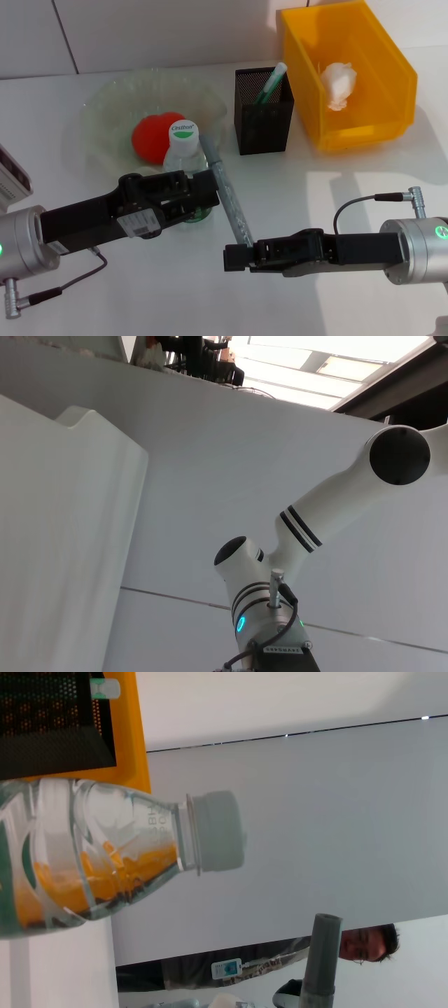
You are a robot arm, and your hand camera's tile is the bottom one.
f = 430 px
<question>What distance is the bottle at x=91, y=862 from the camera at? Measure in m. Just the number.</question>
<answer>0.142</answer>
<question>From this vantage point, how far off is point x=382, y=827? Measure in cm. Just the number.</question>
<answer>86.7</answer>
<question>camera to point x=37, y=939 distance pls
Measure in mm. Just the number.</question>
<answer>418</answer>
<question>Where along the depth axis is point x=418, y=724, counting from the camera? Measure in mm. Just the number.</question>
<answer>904</answer>
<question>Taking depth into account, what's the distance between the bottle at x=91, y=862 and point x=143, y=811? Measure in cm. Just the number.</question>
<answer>2.7</answer>
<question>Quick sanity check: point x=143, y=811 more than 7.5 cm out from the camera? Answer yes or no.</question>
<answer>yes</answer>
